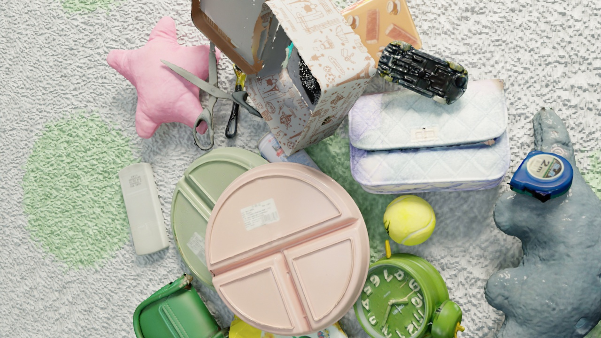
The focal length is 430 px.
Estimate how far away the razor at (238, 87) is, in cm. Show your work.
Edges: (239, 69), (231, 138)
True span across the view ≈ 10.8 cm
Apparent span = sqrt((239 - 231)^2 + (138 - 69)^2) = 69 px
Distance from the camera = focal length * true span / apparent span = 430 * 10.8 / 69 = 67.3 cm
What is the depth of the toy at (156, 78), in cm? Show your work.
Edges: (152, 30), (192, 126)
True span across the view ≈ 16.3 cm
Apparent span = sqrt((192 - 152)^2 + (126 - 30)^2) = 104 px
Distance from the camera = focal length * true span / apparent span = 430 * 16.3 / 104 = 67.4 cm
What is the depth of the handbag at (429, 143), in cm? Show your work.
Edges: (348, 135), (508, 135)
True span across the view ≈ 20.1 cm
Apparent span = 508 - 348 = 160 px
Distance from the camera = focal length * true span / apparent span = 430 * 20.1 / 160 = 54.0 cm
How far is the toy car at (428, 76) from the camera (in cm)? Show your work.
Edges: (380, 55), (465, 89)
True span across the view ≈ 10.8 cm
Apparent span = sqrt((465 - 380)^2 + (89 - 55)^2) = 92 px
Distance from the camera = focal length * true span / apparent span = 430 * 10.8 / 92 = 50.5 cm
